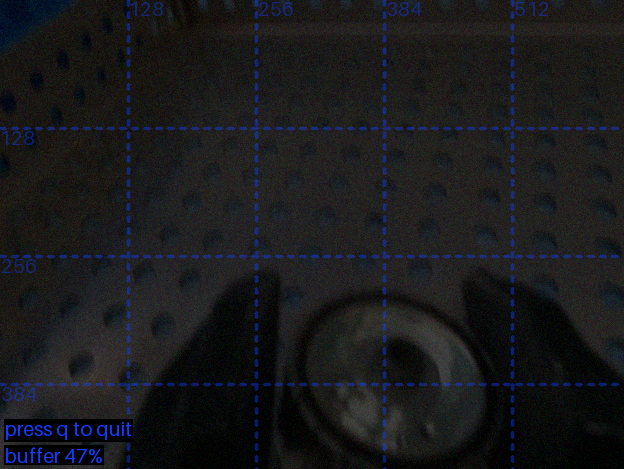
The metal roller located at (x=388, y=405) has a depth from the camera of 7.4 centimetres.
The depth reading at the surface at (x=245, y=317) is 8.0 centimetres.
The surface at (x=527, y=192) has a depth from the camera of 14.5 centimetres.
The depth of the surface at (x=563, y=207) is 13.9 centimetres.
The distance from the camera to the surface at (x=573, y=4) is 20.2 centimetres.
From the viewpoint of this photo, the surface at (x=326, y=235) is 14.4 centimetres away.
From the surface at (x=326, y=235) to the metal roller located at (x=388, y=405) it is 7.5 centimetres.
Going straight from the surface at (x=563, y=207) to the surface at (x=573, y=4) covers 11.4 centimetres.
